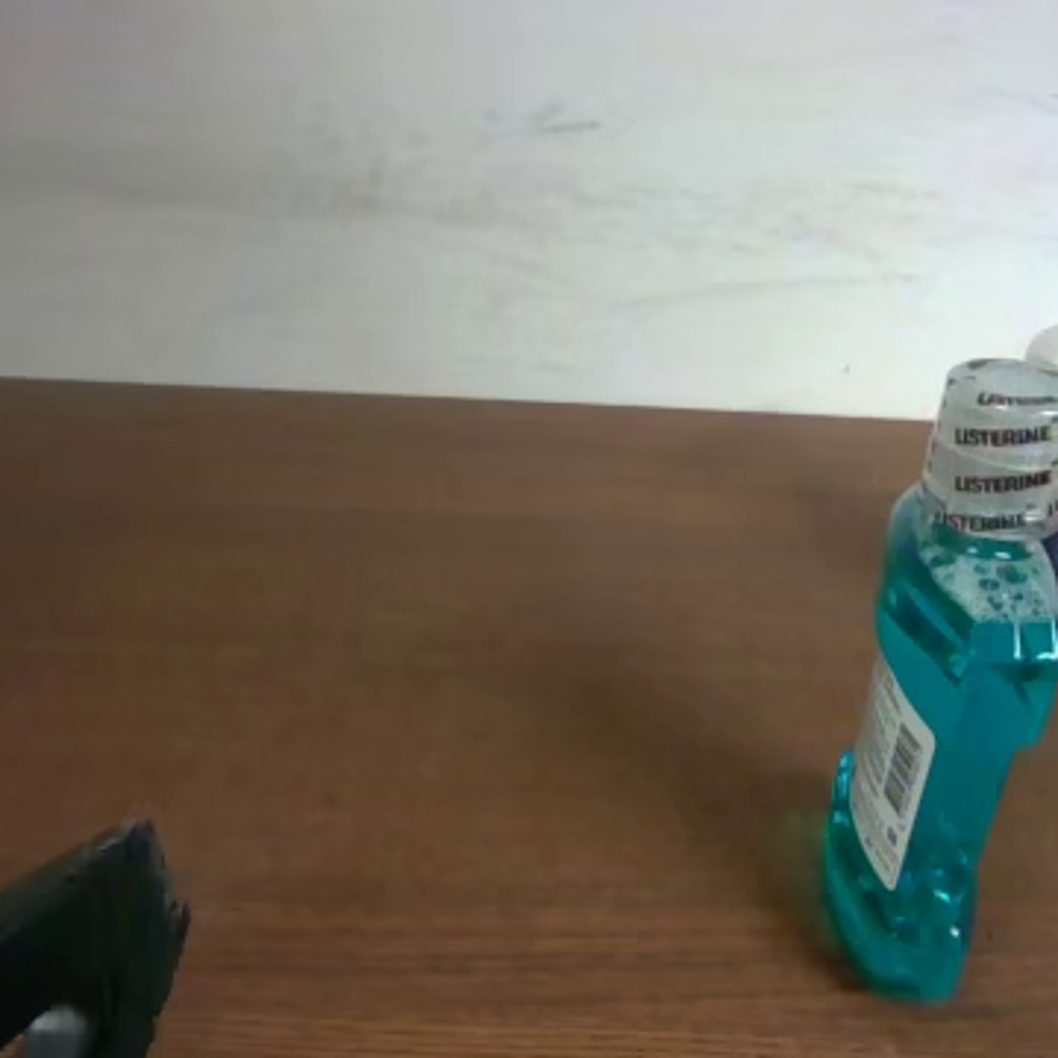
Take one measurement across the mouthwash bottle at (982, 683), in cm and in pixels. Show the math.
Physical span ~ 4.0 cm
Edge pixels: (878, 662), (1050, 698)
Span in the image = sqrt((1050 - 878)**2 + (698 - 662)**2) = 176 px
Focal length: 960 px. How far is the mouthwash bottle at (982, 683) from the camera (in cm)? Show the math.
Distance = focal length * physical span / span in the image = 960 * 4.0 / 176 = 21.8 cm
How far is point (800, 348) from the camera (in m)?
0.611
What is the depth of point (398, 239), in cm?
57.9
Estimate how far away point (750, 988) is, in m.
0.269
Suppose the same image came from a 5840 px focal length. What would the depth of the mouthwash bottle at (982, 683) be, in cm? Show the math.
Distance = focal length * physical span / span in the image = 5840 * 4.0 / 176 = 132.7 cm
